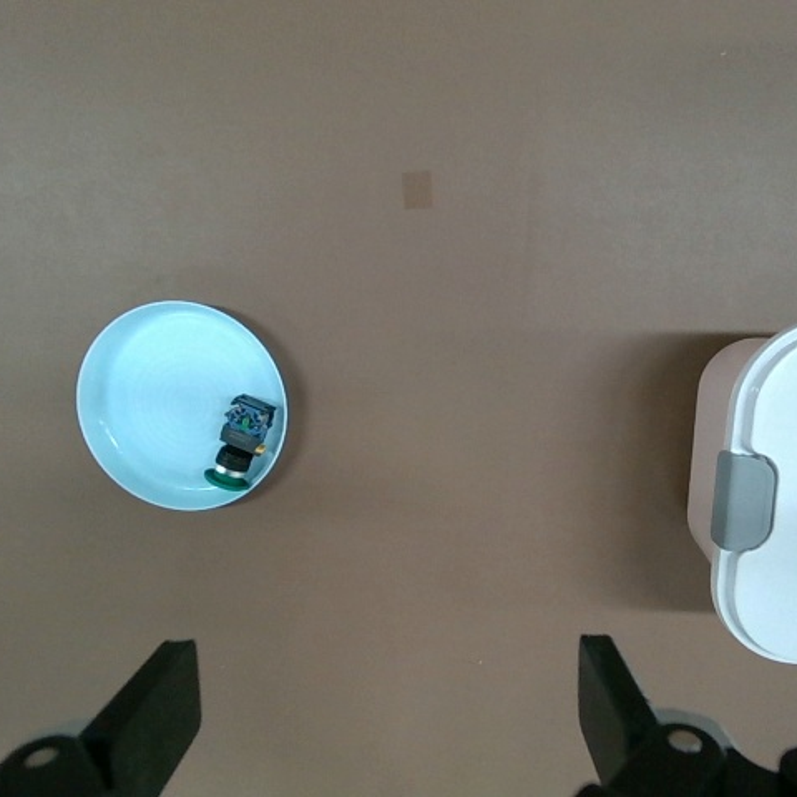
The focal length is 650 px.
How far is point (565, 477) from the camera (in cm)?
57.8
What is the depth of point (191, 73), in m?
0.53
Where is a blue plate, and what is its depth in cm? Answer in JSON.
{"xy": [160, 377], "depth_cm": 57.2}
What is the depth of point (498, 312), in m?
0.55
